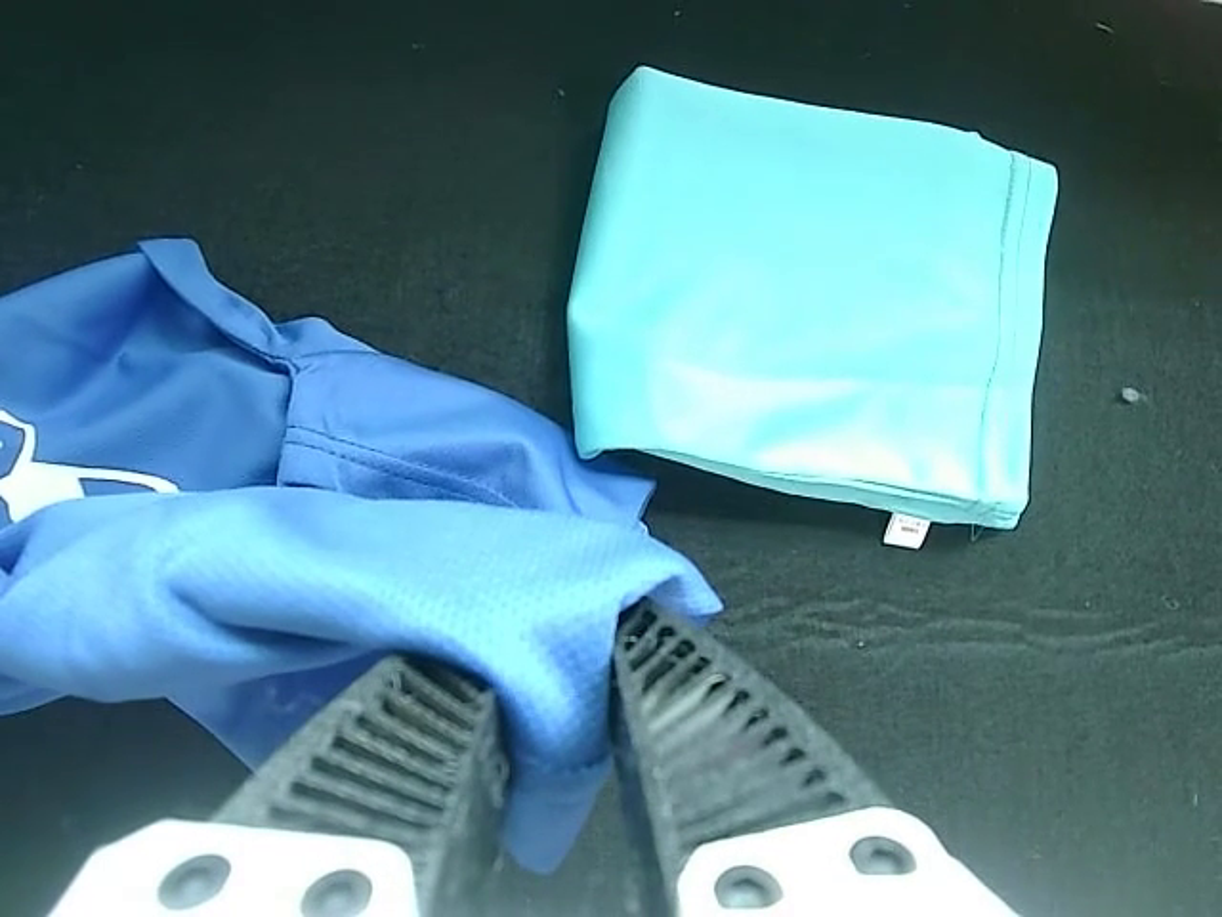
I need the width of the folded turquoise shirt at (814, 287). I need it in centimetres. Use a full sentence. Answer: Side to side, the width of the folded turquoise shirt at (814, 287) is about 17.2 cm.
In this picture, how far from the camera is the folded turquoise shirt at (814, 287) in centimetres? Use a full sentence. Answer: The estimated depth of the folded turquoise shirt at (814, 287) from the camera is 31.0 cm.
